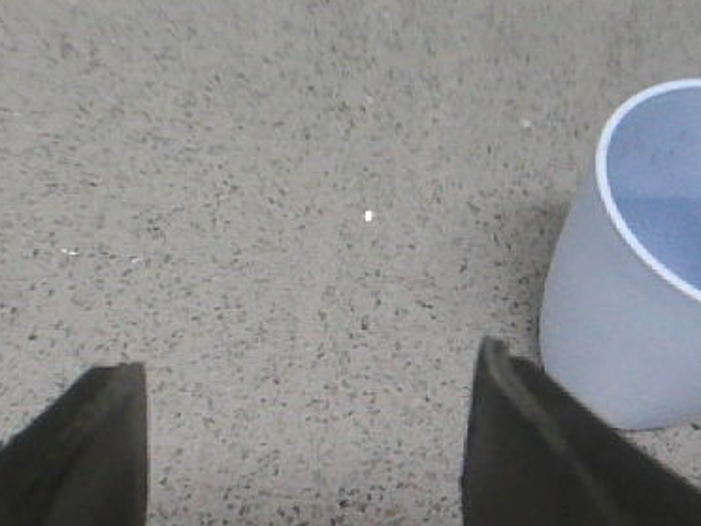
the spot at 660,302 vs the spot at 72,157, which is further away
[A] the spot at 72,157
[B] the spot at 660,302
A

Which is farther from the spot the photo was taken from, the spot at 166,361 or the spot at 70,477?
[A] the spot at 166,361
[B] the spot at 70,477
A

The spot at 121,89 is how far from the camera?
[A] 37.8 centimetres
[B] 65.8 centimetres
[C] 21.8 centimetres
A

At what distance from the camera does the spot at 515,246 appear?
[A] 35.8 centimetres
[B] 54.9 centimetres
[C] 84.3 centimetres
A

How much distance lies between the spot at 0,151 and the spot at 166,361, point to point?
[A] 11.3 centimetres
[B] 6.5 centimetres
A

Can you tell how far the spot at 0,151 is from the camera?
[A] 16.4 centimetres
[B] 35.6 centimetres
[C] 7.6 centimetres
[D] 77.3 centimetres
B

